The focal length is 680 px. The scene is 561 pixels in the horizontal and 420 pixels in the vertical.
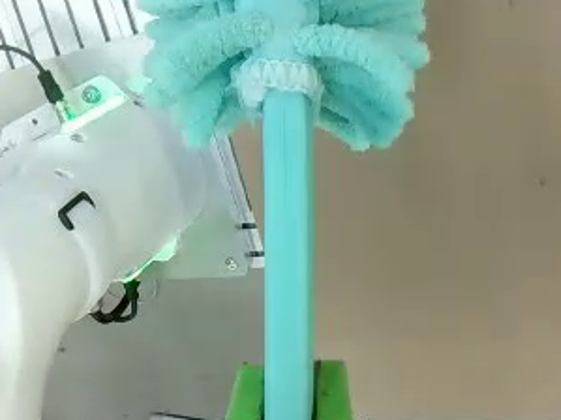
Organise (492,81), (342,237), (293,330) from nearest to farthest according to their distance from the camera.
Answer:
(293,330) < (492,81) < (342,237)

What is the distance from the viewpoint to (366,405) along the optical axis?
0.487 meters

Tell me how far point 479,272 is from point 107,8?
1.240 ft

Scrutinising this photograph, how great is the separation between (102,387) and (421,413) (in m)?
1.476

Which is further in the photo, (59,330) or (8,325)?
(59,330)

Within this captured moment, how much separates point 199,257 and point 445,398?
0.277 metres

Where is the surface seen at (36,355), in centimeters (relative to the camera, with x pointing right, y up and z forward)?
(-15.4, -9.3, 40.2)

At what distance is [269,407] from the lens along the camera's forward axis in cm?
11.9

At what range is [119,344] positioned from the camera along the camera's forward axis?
65.79 inches

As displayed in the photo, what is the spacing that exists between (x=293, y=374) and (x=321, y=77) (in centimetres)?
5.8

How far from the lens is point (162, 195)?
544mm

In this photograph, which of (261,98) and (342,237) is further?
(342,237)

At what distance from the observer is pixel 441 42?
34.8 centimetres

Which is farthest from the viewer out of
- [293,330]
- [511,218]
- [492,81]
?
[511,218]

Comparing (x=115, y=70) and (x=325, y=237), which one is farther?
(x=115, y=70)

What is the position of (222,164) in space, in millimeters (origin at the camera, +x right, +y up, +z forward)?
(-51, 40, 588)

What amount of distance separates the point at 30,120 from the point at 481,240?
0.423 metres

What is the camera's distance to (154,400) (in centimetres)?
173.1

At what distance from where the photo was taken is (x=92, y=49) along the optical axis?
0.575 metres

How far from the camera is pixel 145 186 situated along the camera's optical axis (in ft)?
1.722

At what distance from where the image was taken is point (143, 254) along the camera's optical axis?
0.527m

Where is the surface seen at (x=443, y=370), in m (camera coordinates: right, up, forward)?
(0.113, -0.110, 0.448)

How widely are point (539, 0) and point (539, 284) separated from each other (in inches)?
6.76
